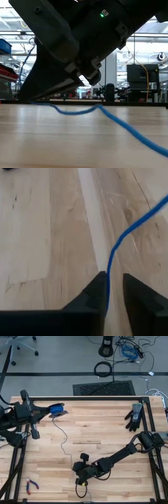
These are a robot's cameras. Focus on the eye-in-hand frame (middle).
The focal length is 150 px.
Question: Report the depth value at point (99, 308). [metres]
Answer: around 0.060 metres

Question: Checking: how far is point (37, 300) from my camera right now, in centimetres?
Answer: around 13.7 centimetres

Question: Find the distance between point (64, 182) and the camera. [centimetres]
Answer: around 21.7 centimetres

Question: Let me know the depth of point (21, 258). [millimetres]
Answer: around 162 millimetres

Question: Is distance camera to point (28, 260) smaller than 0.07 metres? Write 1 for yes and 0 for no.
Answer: 0

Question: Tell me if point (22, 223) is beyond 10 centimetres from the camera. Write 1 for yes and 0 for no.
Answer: 1

